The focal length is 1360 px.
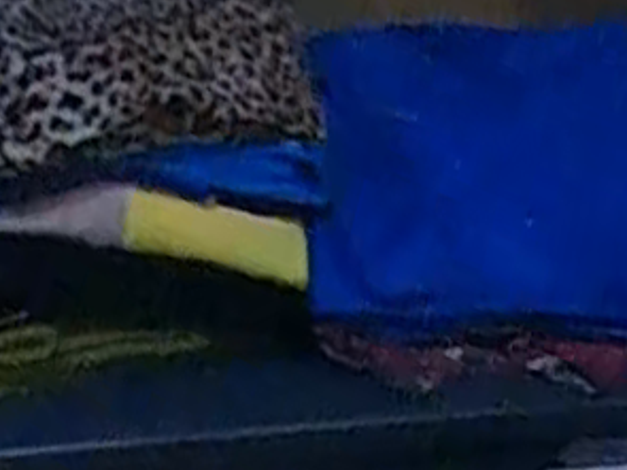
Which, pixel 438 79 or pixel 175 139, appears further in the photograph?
pixel 438 79

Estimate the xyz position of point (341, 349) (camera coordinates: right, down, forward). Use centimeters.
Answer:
(1.2, 5.1, 60.0)

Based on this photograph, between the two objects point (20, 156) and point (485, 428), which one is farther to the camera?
point (485, 428)

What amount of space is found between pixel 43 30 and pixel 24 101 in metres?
0.031

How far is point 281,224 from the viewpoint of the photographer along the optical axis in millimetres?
594

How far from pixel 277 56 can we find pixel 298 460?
0.177 m

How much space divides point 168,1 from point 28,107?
7.8cm

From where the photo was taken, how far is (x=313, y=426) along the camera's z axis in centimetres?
59.6

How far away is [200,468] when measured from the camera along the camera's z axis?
0.594m

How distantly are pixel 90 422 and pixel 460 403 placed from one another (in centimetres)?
16.2

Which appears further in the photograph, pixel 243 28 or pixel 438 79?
pixel 438 79

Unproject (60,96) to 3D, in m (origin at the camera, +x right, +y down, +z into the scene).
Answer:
(-0.098, -0.054, 0.533)

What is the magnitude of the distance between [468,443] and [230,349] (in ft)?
0.380

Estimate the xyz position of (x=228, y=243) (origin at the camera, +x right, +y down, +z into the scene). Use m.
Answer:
(-0.036, 0.004, 0.587)

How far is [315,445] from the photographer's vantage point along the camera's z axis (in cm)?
59.9

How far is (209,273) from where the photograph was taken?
1.925 ft

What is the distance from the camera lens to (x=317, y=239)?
59.9 centimetres

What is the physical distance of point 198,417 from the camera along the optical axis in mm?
591

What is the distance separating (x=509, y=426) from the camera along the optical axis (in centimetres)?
60.7

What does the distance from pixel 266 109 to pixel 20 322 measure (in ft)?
0.449

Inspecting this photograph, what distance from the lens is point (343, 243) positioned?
61.0cm
